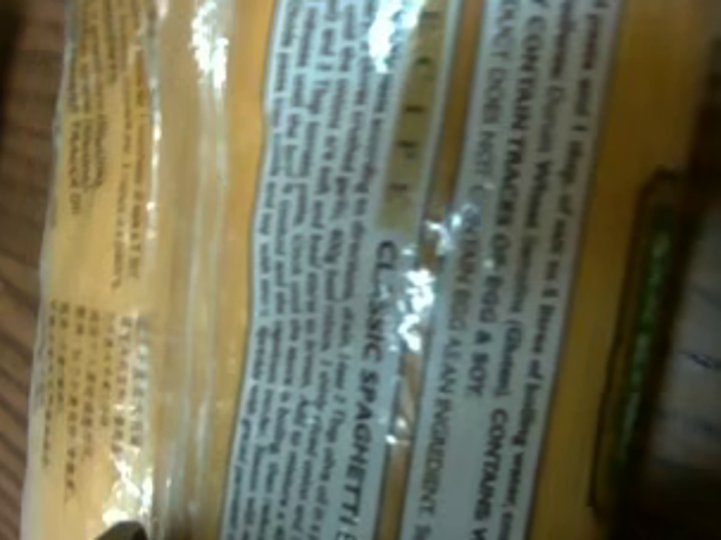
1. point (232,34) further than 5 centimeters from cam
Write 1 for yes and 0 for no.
1
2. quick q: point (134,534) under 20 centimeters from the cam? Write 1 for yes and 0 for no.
1
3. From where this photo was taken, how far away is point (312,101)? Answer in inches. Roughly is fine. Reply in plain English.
The distance between the lens and point (312,101) is 3 inches.
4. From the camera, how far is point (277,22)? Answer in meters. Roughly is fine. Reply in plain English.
Point (277,22) sits 0.08 meters from the camera.
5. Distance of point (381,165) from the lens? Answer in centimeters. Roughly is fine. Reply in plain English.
The range from the camera to point (381,165) is 7 centimeters.
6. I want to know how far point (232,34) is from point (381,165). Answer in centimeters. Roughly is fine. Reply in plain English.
The distance separating point (232,34) and point (381,165) is roughly 2 centimeters.
